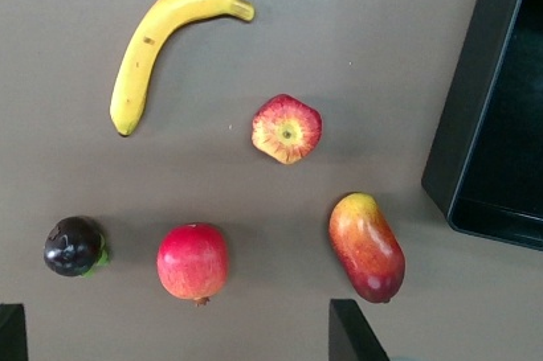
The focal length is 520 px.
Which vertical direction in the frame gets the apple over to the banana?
up
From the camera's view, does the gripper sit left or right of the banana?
right
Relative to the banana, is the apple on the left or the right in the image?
right
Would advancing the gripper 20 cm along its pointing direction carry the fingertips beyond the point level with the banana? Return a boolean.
false
